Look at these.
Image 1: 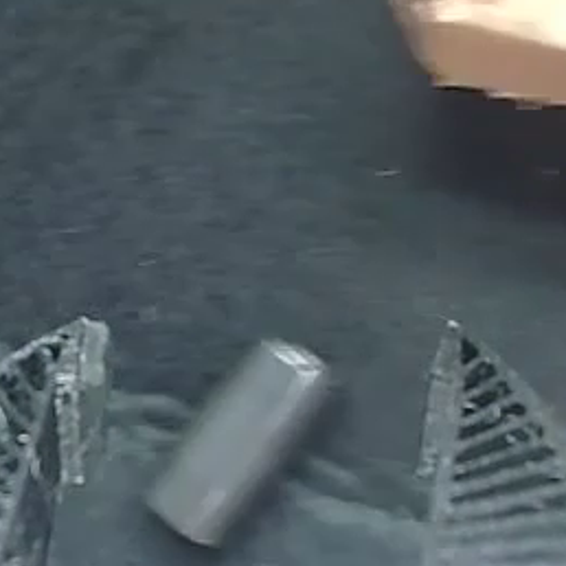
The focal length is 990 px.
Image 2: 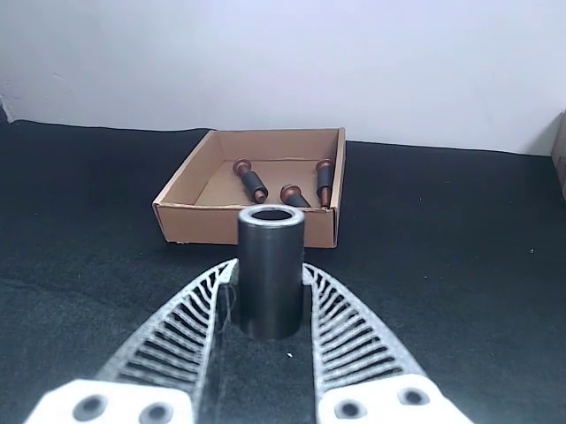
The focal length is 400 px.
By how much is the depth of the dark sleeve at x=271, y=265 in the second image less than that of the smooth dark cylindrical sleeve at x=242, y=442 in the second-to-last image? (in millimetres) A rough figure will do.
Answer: 62 millimeters
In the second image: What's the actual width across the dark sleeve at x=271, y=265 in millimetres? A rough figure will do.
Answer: about 19 millimeters
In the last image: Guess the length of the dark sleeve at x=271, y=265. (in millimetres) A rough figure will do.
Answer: about 41 millimeters
